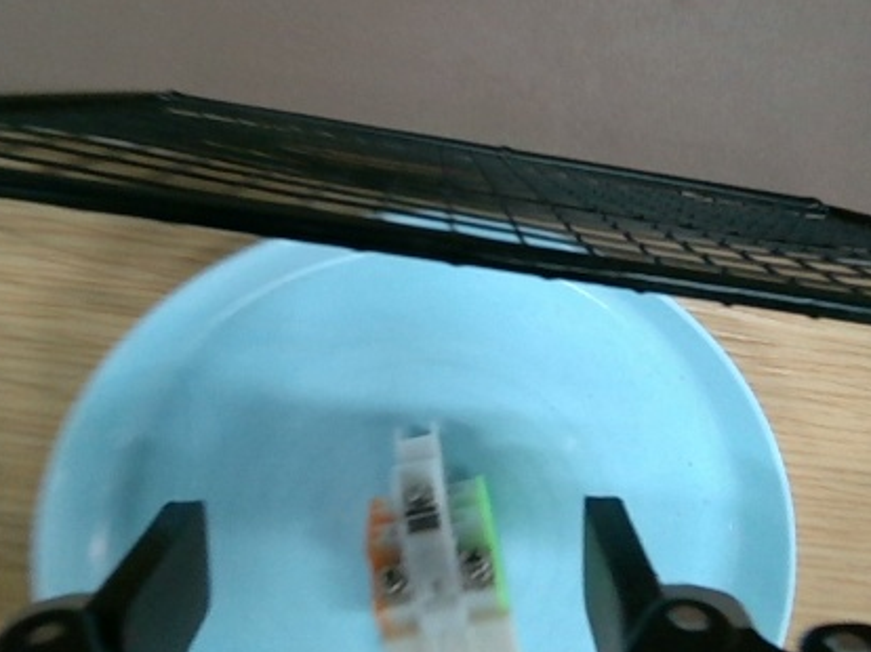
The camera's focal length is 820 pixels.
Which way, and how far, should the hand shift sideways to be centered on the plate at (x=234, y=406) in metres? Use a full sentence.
Seen from the wrist camera, the plate at (x=234, y=406) is offset from the fingertips by 0.044 meters to the left.

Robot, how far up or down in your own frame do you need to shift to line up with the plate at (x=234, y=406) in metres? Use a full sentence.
In the end effector frame, the vertical misalignment between the approach axis and the plate at (x=234, y=406) is 0.012 meters up.

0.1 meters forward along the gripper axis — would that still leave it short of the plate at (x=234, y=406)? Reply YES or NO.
NO

